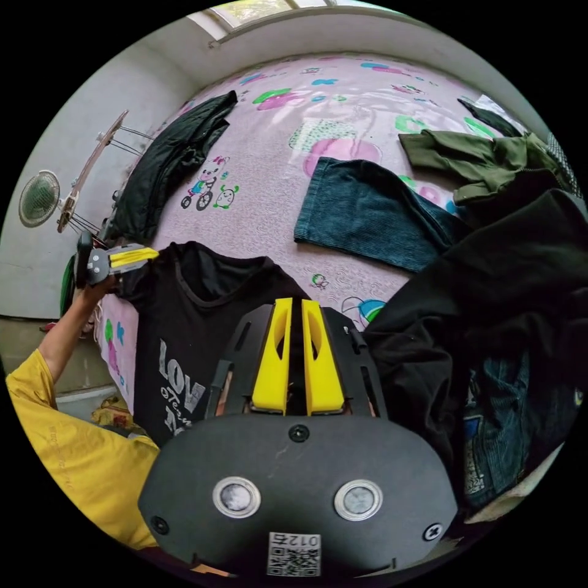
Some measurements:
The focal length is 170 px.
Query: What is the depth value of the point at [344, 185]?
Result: About 239mm.
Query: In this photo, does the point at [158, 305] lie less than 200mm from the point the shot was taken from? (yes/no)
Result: No.
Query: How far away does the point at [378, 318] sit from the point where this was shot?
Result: About 204mm.
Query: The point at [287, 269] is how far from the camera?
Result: About 265mm.
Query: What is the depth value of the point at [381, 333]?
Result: About 190mm.
